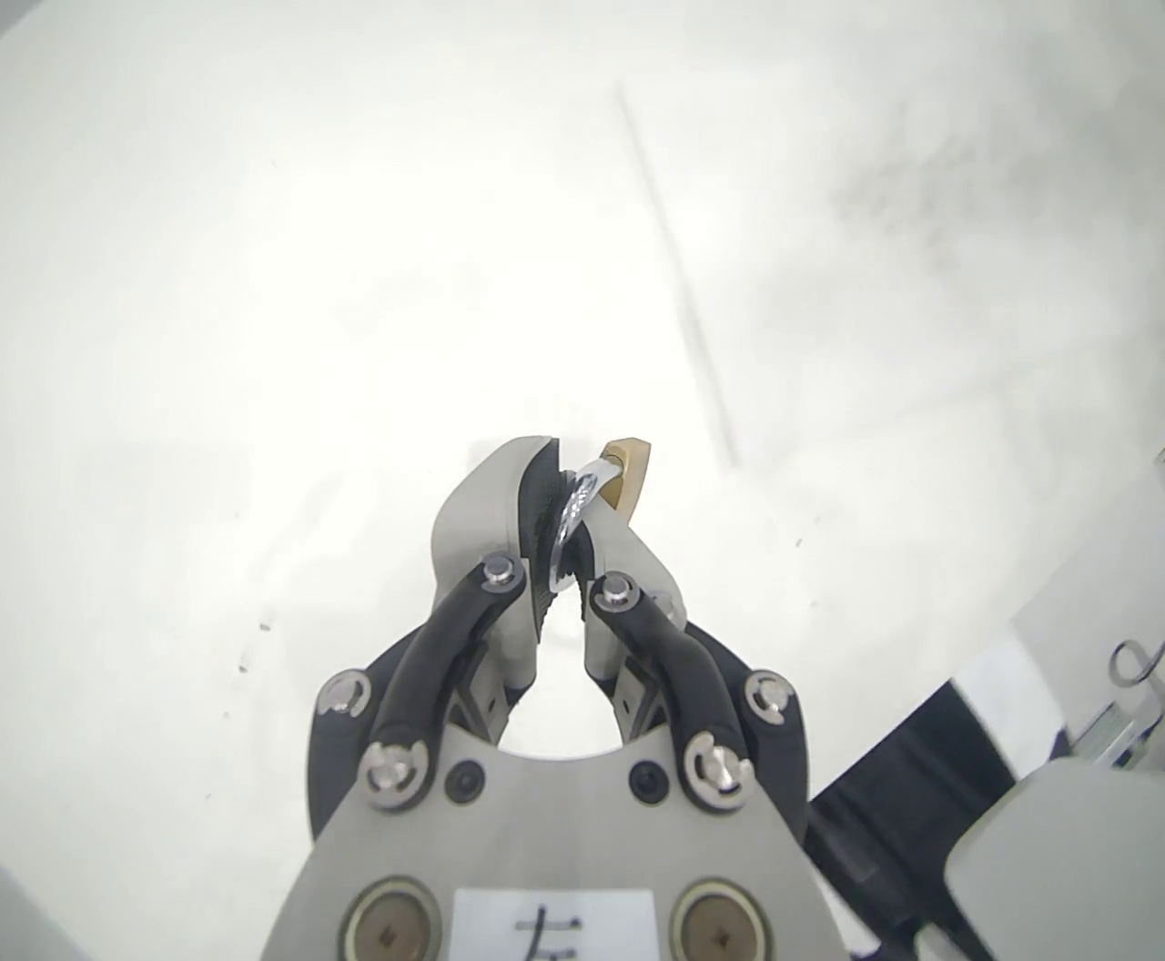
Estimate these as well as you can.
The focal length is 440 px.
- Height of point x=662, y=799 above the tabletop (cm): 15.1
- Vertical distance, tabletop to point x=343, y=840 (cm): 15.3
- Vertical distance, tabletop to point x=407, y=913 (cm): 15.9
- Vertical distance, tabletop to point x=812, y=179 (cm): 0.0
